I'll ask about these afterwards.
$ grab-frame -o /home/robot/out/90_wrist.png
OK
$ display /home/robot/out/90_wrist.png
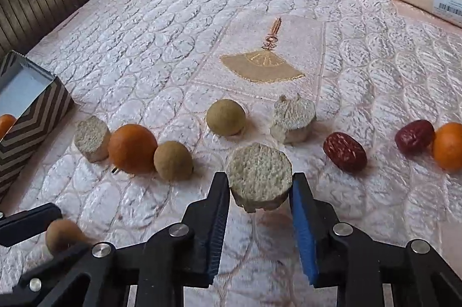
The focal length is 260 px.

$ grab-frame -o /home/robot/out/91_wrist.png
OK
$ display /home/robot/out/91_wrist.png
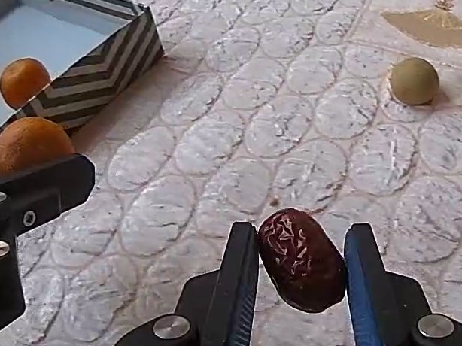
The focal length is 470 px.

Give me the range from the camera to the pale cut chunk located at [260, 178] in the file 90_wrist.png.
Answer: About 11.1 centimetres.
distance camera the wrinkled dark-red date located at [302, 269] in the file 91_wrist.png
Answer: About 10.7 centimetres.
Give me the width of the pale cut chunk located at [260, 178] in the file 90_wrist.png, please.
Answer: About 2.9 centimetres.
